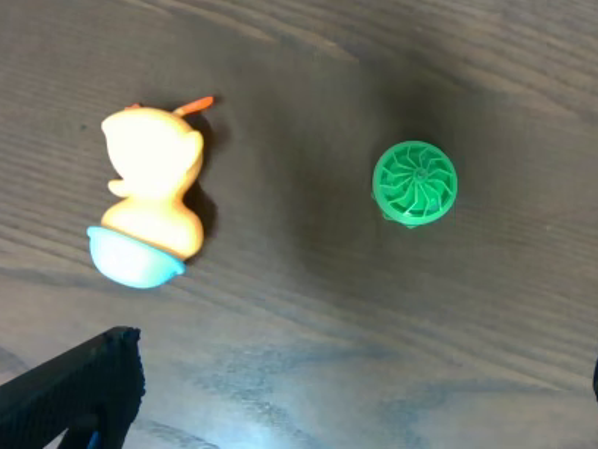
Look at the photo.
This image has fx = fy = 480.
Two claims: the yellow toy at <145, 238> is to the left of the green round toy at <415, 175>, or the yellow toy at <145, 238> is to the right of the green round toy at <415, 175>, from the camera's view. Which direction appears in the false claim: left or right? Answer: Right
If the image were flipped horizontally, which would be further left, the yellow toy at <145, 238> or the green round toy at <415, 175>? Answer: The green round toy
